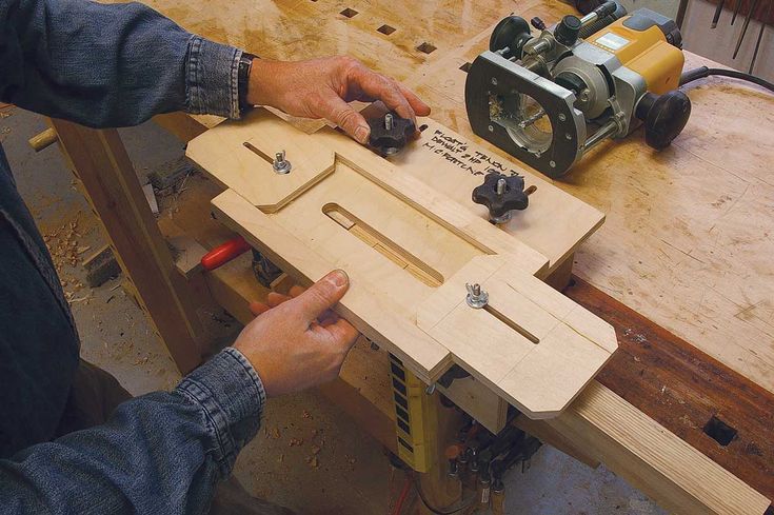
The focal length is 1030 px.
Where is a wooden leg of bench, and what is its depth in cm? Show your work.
Position in the image: (134, 237)
Endpoints: (75, 123), (197, 363)
Size in the image = √((197 − 75)² + (363 − 123)²) = 269 px
Real size ≈ 37.1 cm
Depth = focal length × real size ÷ size in the image = 1030 × 37.1 ÷ 269 = 142.1 cm
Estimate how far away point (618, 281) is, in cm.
101.6
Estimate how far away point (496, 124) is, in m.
1.127
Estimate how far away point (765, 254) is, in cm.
102.0
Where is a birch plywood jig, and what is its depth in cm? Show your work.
Position in the image: (412, 258)
Endpoints: (203, 135), (598, 369)
Size in the image = √((598 − 203)² + (369 − 135)²) = 459 px
Real size ≈ 43.7 cm
Depth = focal length × real size ÷ size in the image = 1030 × 43.7 ÷ 459 = 98.1 cm
